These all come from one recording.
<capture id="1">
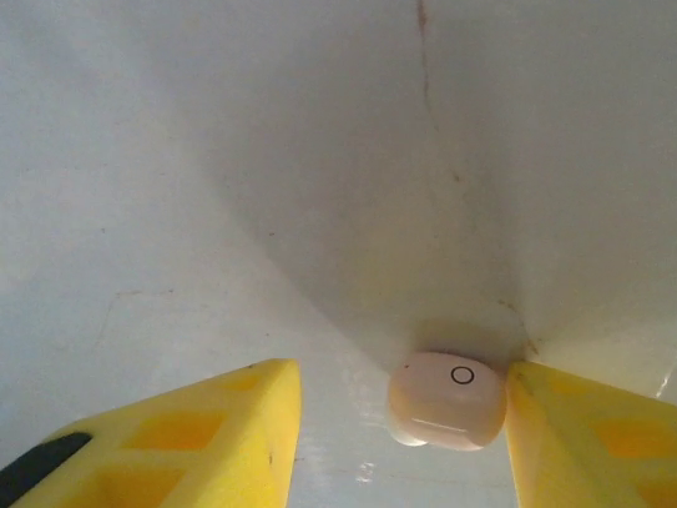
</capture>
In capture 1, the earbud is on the right.
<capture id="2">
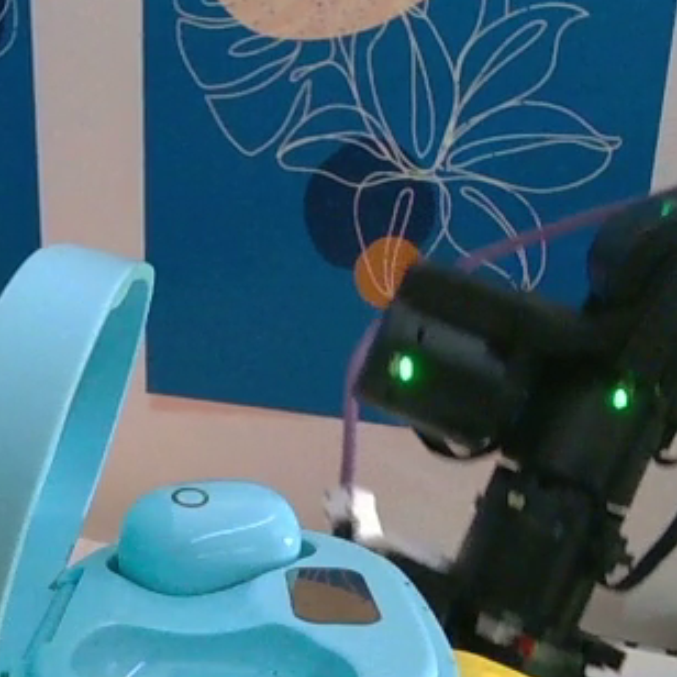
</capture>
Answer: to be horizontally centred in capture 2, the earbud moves right.
